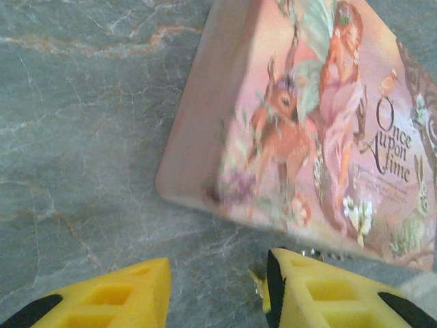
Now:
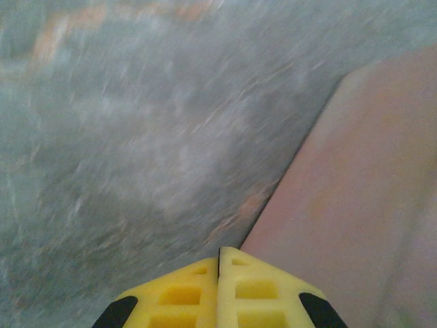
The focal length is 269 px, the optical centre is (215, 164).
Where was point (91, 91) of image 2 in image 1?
[173, 64]
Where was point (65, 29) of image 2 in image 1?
[164, 32]
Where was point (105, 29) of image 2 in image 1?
[182, 35]
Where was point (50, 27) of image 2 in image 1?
[158, 30]
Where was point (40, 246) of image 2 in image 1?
[142, 138]
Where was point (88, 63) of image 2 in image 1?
[173, 50]
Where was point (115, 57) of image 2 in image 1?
[185, 50]
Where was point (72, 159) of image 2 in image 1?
[161, 97]
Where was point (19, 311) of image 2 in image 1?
[129, 170]
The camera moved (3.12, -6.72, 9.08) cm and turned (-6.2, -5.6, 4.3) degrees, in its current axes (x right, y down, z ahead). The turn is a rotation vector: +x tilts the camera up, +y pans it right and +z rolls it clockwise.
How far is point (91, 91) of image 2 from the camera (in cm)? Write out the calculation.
Same point in image 1: (173, 64)
Lens distortion: small
Without the rotation = (173, 64) rotated by (6.2, 5.6, -4.3) degrees = (190, 33)
Parallax in x = 190 - 91 = 99 px
Pixels from centre = 190 - 215 = -25 px
Depth = (focal length × move right - pixels from centre × move ahead) / parallax = (269 × 3.12 - (-25) × 9.08) / 99 = (839.28 - (-227)) / 99 = 1066.28 / 99 = 10.8 cm
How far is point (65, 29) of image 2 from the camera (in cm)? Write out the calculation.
Same point in image 1: (164, 32)
Lens distortion: small
Without the rotation = (164, 32) rotated by (6.2, 5.6, -4.3) degrees = (177, 0)
Parallax in x = 177 - 65 = 112 px
Pixels from centre = 177 - 215 = -38 px
Depth = (focal length × move right - pixels from centre × move ahead) / parallax = (269 × 3.12 - (-38) × 9.08) / 112 = (839.28 - (-345.04)) / 112 = 1184.32 / 112 = 10.6 cm
